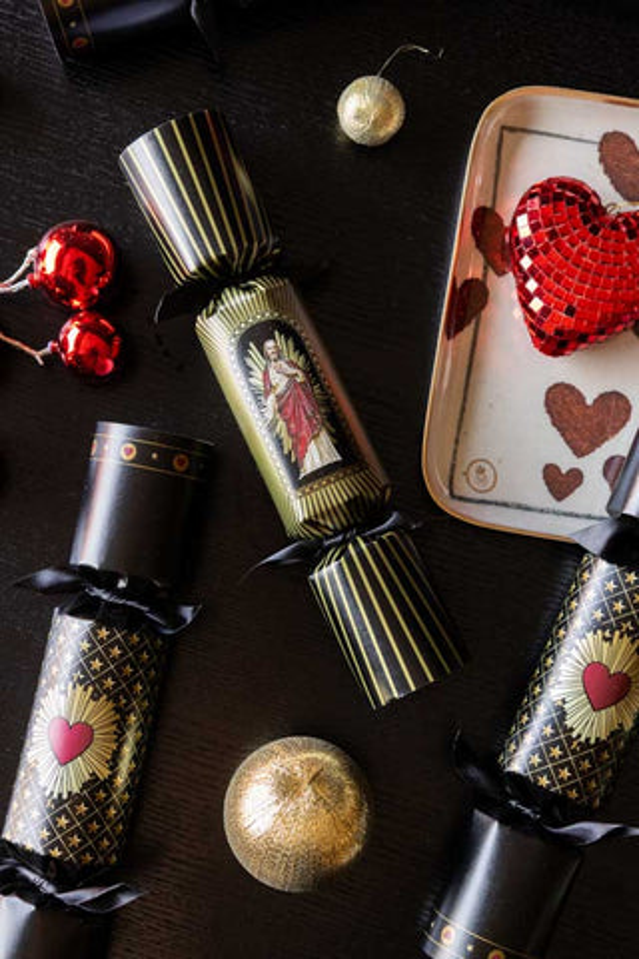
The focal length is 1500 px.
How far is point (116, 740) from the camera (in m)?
0.737
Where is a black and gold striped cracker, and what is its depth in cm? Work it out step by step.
Pixel: (292, 402)
Edge pixels: (164, 126), (420, 686)
Span in the image = √((420 − 164)² + (686 − 126)²) = 616 px
Physical span ≈ 30.0 cm
Distance = focal length × physical span ÷ span in the image = 1500 × 30.0 ÷ 616 = 73.1 cm
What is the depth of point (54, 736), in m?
0.733
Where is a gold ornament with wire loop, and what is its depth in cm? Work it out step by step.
Pixel: (376, 104)
Edge pixels: (350, 138), (416, 44)
Span in the image = √((416 − 350)² + (138 − 44)²) = 115 px
Physical span ≈ 5.8 cm
Distance = focal length × physical span ÷ span in the image = 1500 × 5.8 ÷ 115 = 75.7 cm
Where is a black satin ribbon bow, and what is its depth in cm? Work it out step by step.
Pixel: (110, 598)
Edge pixels: (18, 580), (194, 618)
Span in the image = √((194 − 18)² + (618 − 580)²) = 180 px
Physical span ≈ 8.9 cm
Distance = focal length × physical span ÷ span in the image = 1500 × 8.9 ÷ 180 = 74.2 cm
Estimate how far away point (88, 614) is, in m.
0.738
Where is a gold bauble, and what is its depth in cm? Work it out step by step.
Pixel: (296, 812)
Edge pixels: (272, 886), (320, 740)
Span in the image = √((320 − 272)² + (886 − 740)²) = 154 px
Physical span ≈ 7.5 cm
Distance = focal length × physical span ÷ span in the image = 1500 × 7.5 ÷ 154 = 73.1 cm
